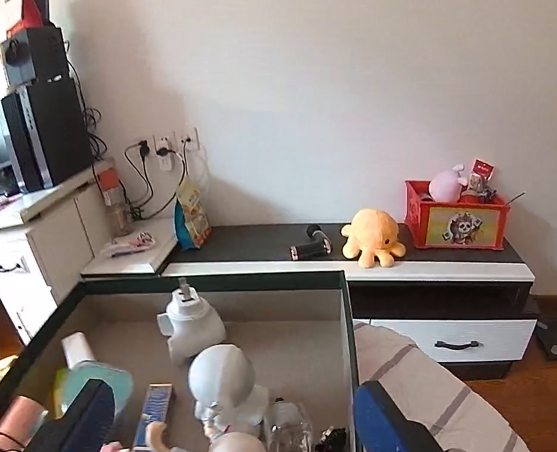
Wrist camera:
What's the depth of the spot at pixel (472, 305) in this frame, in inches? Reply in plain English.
The camera is 39.5 inches from the spot at pixel (472, 305).
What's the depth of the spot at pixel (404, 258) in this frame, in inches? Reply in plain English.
The camera is 41.8 inches from the spot at pixel (404, 258).
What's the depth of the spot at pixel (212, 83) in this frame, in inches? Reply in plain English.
The camera is 47.2 inches from the spot at pixel (212, 83).
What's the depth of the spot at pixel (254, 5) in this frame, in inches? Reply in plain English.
The camera is 42.5 inches from the spot at pixel (254, 5).
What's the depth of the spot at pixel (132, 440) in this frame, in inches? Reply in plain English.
The camera is 8.7 inches from the spot at pixel (132, 440).
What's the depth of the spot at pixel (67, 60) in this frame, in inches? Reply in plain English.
The camera is 46.5 inches from the spot at pixel (67, 60).
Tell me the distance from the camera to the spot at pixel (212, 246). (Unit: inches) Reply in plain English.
Approximately 48.7 inches.
